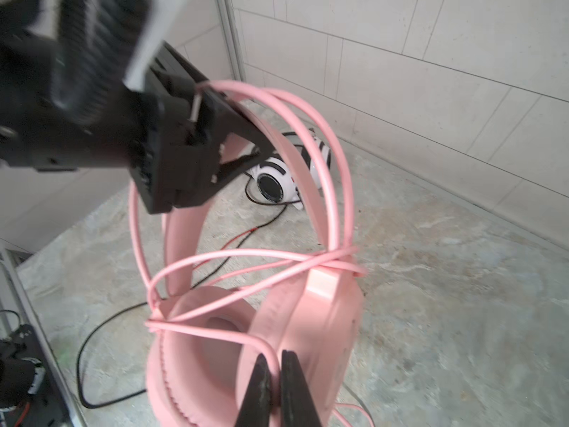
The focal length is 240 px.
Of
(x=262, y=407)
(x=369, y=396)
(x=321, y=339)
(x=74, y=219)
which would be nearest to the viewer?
(x=262, y=407)

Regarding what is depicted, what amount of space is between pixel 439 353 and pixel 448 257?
6.34 inches

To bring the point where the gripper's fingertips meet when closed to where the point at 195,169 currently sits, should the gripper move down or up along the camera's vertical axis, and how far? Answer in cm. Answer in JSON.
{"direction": "up", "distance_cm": 8.0}

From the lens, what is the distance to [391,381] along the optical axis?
346 mm

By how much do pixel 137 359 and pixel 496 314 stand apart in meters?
0.594

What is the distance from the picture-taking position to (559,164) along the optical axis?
0.398 metres

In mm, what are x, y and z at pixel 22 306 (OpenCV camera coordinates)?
(-521, 172, 447)

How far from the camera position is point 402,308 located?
1.315 feet

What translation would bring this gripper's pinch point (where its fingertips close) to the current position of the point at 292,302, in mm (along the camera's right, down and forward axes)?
(8, -14, 27)

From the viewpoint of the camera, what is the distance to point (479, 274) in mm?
423

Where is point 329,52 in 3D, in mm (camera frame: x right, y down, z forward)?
(95, -324, 545)

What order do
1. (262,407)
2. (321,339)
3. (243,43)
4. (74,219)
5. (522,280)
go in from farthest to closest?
(243,43) > (74,219) > (522,280) > (321,339) > (262,407)

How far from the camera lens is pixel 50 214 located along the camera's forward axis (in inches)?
22.05

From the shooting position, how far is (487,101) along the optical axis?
41.3cm

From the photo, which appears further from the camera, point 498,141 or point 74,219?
point 74,219

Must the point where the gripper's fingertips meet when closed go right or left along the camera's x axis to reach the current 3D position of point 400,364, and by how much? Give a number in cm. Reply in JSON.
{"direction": "right", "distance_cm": 18.0}

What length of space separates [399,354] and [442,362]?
0.201ft

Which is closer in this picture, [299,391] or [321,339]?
[299,391]

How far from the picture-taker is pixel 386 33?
452mm

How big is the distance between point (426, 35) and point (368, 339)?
47.0 centimetres

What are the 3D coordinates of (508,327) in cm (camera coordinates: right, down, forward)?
(35.1, 16.8, 37.6)

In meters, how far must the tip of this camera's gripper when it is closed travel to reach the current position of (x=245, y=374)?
0.021

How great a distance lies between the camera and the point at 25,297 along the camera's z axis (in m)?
0.457

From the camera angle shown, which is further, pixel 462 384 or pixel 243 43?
pixel 243 43

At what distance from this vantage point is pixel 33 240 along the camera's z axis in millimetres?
556

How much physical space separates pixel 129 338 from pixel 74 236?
11.39 inches

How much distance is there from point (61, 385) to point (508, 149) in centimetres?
84.1
